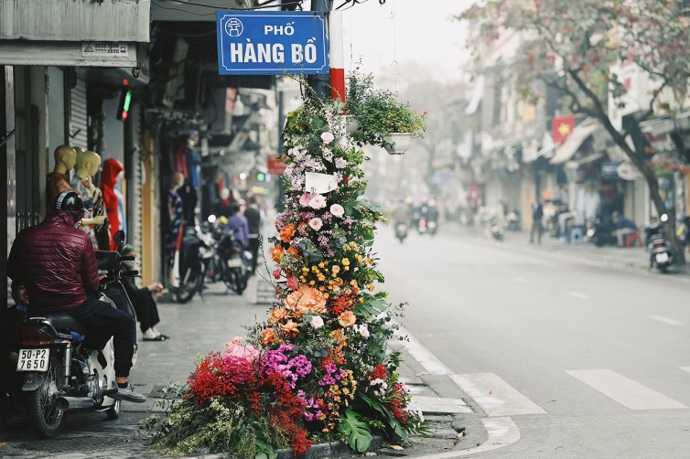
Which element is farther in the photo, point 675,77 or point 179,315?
point 675,77

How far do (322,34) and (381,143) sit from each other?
1104mm

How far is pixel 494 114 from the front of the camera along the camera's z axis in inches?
2874

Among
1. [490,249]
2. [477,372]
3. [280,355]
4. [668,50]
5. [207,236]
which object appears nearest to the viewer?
[280,355]

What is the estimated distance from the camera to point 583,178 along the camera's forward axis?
4720cm

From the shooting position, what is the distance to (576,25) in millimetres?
26390

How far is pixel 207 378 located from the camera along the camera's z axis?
23.8ft

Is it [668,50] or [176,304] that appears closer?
[176,304]

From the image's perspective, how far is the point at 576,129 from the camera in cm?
4851

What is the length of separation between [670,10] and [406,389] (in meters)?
20.7

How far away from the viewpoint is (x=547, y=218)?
53.4m

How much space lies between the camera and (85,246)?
8067mm

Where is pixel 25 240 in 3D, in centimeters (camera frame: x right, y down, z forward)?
(-240, 8, 805)

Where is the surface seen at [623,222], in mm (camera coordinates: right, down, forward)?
(10497, -259, 40518)

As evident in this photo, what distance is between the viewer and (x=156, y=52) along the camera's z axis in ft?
55.4

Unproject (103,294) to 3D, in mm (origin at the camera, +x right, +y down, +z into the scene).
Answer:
(-2008, 545, 8951)

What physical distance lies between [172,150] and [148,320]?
10878 mm

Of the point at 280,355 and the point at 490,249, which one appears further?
the point at 490,249

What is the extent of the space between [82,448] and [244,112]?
2457cm

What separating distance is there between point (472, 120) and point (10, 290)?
70.8m

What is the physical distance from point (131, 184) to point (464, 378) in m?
8.51

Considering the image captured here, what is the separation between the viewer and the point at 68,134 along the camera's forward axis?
12781mm

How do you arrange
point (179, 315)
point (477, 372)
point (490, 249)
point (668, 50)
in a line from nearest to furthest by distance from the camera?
point (477, 372)
point (179, 315)
point (668, 50)
point (490, 249)
